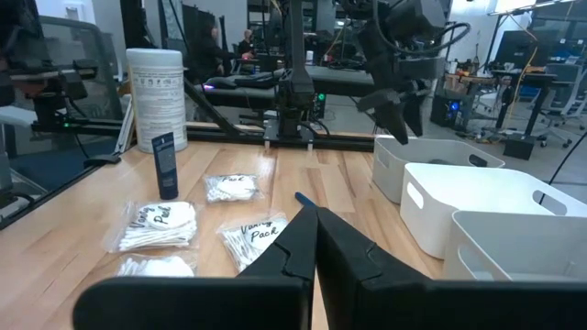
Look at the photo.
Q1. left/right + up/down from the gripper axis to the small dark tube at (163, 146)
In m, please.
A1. Left 0.200 m / down 0.069 m.

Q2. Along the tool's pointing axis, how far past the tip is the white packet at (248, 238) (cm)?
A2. ~20.5 cm.

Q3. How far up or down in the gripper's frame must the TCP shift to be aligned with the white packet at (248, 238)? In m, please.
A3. Down 0.148 m.

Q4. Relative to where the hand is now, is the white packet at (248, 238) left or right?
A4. Left.

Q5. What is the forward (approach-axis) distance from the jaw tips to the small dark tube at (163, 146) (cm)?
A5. ~32.5 cm.

